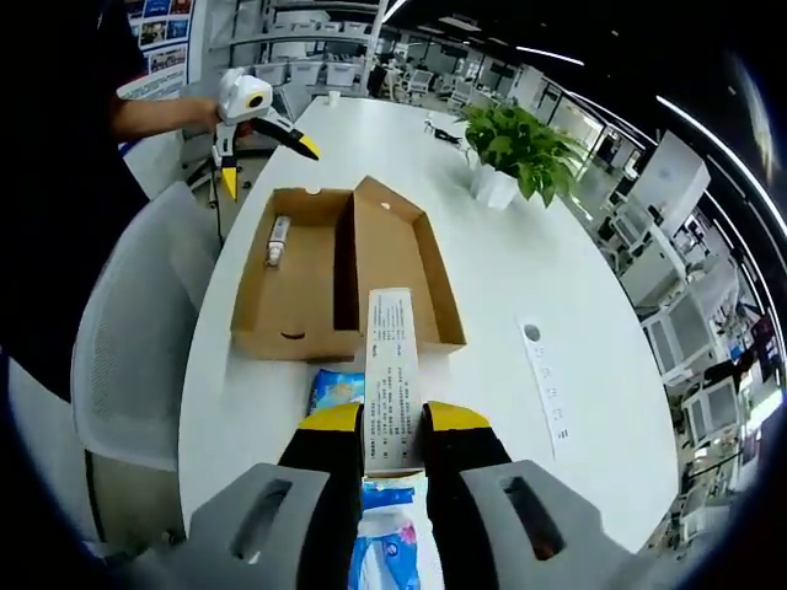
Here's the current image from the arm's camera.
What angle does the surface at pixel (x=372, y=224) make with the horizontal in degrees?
31°

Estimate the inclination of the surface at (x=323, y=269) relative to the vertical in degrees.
90°

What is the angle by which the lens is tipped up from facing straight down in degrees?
38°

